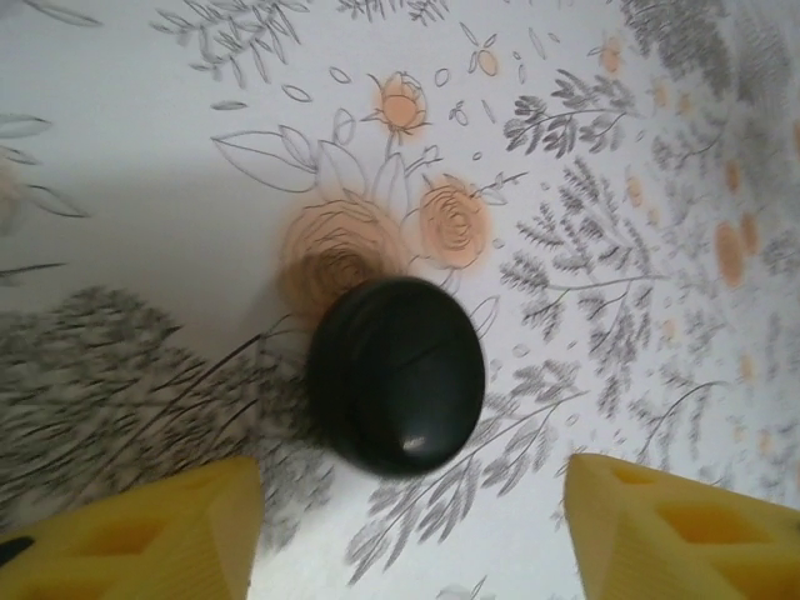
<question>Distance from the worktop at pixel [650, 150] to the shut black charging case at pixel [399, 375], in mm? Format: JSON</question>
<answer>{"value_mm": 204}</answer>
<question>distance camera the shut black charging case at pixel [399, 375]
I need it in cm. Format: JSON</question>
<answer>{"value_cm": 10.5}</answer>
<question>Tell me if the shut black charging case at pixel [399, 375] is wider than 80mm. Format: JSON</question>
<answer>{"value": false}</answer>
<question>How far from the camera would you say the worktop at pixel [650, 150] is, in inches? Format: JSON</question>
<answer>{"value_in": 9.4}</answer>
